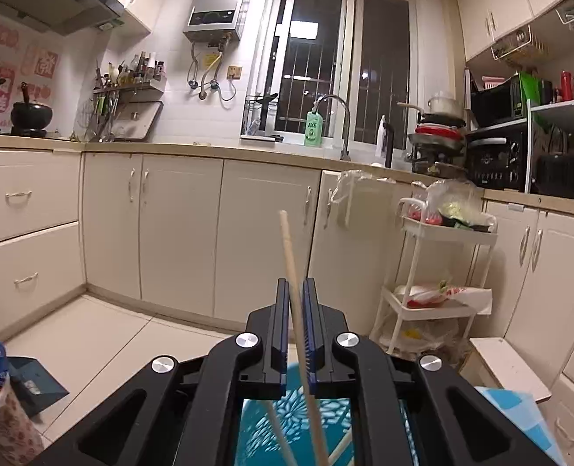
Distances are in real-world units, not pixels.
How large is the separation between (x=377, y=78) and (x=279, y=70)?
64.2 centimetres

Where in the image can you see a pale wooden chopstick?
[289,249]

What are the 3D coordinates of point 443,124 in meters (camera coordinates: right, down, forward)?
(0.800, -0.544, 1.138)

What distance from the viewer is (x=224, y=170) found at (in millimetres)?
994

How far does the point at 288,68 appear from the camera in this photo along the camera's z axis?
1514 millimetres

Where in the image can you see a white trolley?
(431,284)

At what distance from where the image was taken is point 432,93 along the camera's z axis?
1417mm

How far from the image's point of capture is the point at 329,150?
4.954 ft

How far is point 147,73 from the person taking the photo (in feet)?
4.235

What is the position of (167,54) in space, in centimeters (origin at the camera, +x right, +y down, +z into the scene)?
(-79.2, -115.5, 136.6)

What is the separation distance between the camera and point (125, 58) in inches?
53.27

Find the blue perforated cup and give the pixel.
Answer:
[294, 425]

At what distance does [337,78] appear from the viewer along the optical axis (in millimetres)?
1505

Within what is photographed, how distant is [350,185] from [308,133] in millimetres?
783

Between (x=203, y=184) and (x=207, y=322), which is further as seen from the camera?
(x=207, y=322)

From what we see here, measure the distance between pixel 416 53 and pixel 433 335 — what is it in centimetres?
175.6

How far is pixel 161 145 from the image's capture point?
0.981m

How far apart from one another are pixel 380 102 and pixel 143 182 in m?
1.452

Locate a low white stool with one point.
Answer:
(509,367)

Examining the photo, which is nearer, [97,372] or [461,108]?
[97,372]

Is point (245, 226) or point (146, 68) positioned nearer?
point (245, 226)
